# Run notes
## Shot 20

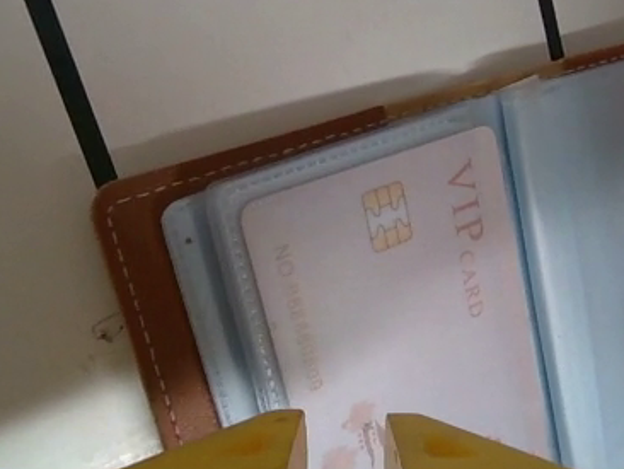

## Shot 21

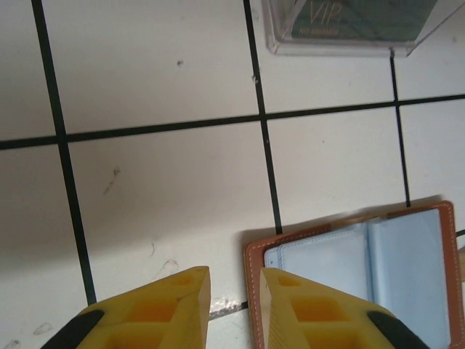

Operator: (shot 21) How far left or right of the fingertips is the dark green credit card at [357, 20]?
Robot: 2.6 inches to the right, approximately.
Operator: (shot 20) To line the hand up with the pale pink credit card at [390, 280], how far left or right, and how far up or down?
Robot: Slide 0.3 inches to the right and 0.2 inches up.
